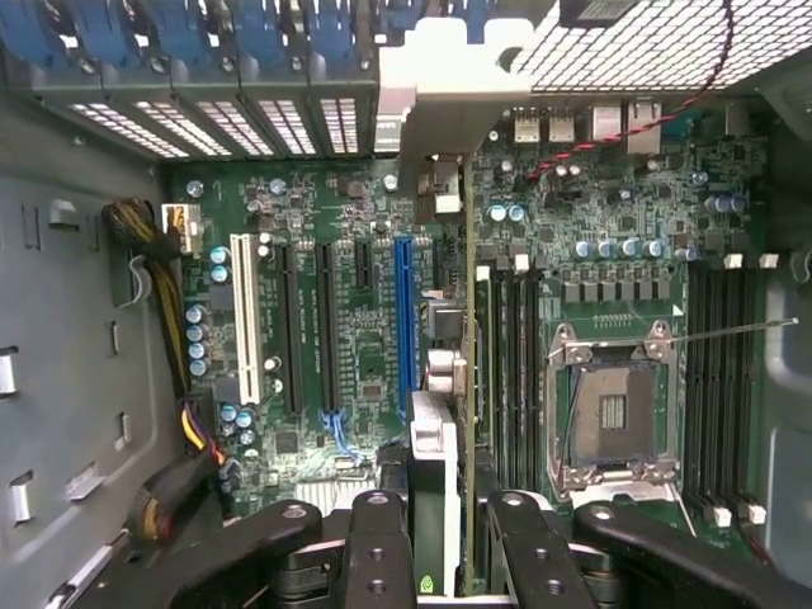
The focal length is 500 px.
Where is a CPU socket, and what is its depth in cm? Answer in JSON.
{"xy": [610, 387], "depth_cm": 27.9}
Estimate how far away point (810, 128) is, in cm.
21.8
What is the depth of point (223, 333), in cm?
26.2
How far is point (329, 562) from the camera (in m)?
0.096
